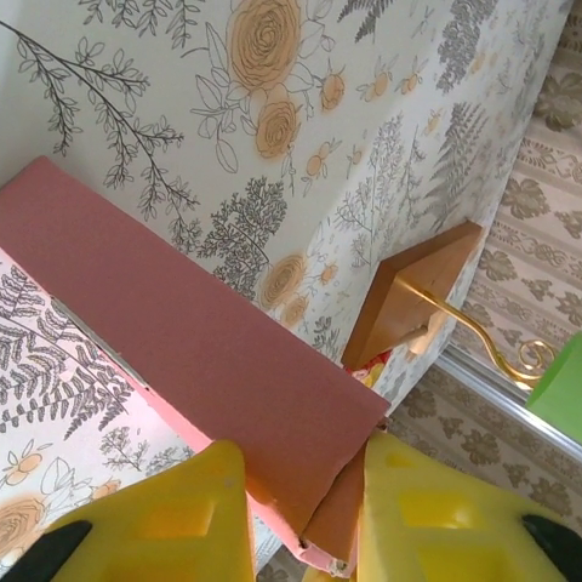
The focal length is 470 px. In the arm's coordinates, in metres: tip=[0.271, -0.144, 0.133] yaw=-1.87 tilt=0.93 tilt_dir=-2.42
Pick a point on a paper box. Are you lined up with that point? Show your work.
Paper box: pixel (184, 341)
Going straight down, the gripper lands at: (305, 464)
Offset right in the image ≈ 0.002 m
Offset up in the image ≈ 0.006 m
Image right, in the arm's axes = (cos(yaw), sin(yaw)) = (cos(-1.87), sin(-1.87)) = (-0.295, -0.956)
Image up, in the arm's axes = (-sin(yaw), cos(yaw)) = (0.956, -0.295)
Move = offset right × image right + offset up × image up = 0.002 × (-0.295, -0.956) + 0.006 × (0.956, -0.295) = (0.005, -0.004) m
Goal = tip + move = (0.271, -0.144) + (0.005, -0.004) = (0.276, -0.148) m
Distance to move = √(0.005² + (-0.004)²) = 0.006 m
Lined up (within 0.02 m)? 0.006 < 0.02, so yes
